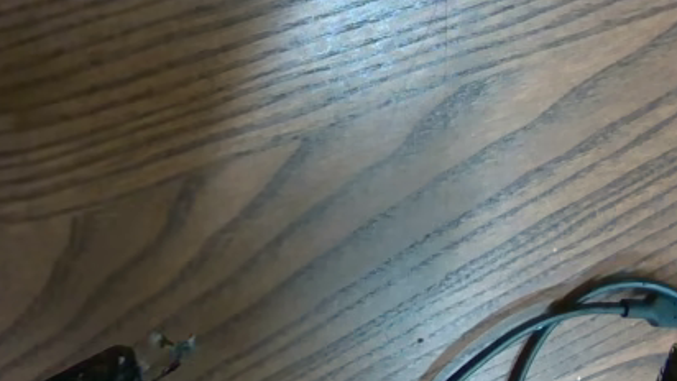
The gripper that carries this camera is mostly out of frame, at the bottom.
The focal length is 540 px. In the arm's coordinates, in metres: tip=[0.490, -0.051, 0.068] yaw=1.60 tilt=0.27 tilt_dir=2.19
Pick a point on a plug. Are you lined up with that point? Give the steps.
Plug: pixel (656, 309)
Spot straight below the gripper: (350, 229)
Offset right in the picture ~ 0.113 m
Offset up in the picture ~ -0.040 m
Picture right, in the arm's axes = (cos(yaw), sin(yaw)) = (cos(1.60), sin(1.60)) = (-0.029, 1.000)
Picture up, in the arm's axes = (-sin(yaw), cos(yaw)) = (-1.000, -0.029)
Move = offset right * picture right + offset up * picture up = 0.113 * (-0.029, 1.000) + (-0.040) * (-1.000, -0.029) = (0.037, 0.114) m
Target = tip + move = (0.490, -0.051) + (0.037, 0.114) = (0.527, 0.063) m
Length of the move = sqrt(0.037**2 + 0.114**2) = 0.120 m
Lined up (within 0.02 m)? 0.120 >= 0.02, so no
